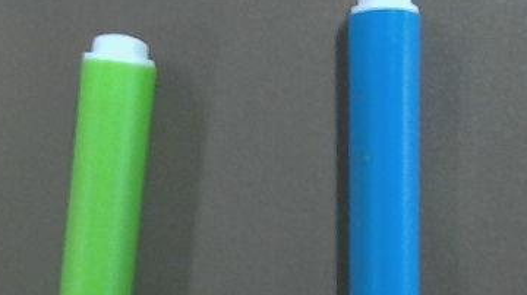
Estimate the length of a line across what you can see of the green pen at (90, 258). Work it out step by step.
Real size ≈ 1.5 cm
Opposite edges: (64, 256), (134, 263)
Apparent size = √((134 - 64)² + (263 - 256)²) = 70 px
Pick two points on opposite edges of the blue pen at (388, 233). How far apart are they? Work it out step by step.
Real size ≈ 1.5 cm
Opposite edges: (350, 233), (417, 233)
Apparent size = 417 - 350 = 67 px
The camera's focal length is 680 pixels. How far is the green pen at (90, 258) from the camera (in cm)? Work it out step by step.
Distance = focal length × real size / apparent size = 680 × 1.5 / 70 = 14.6 cm
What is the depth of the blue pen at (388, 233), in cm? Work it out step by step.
Distance = focal length × real size / apparent size = 680 × 1.5 / 67 = 15.2 cm
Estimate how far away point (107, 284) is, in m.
0.144
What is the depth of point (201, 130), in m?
0.158
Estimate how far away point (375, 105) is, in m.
0.150
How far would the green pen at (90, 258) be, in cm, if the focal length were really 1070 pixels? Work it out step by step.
Distance = focal length × real size / apparent size = 1070 × 1.5 / 70 = 22.9 cm
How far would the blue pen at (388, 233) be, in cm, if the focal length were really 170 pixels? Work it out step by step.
Distance = focal length × real size / apparent size = 170 × 1.5 / 67 = 3.8 cm
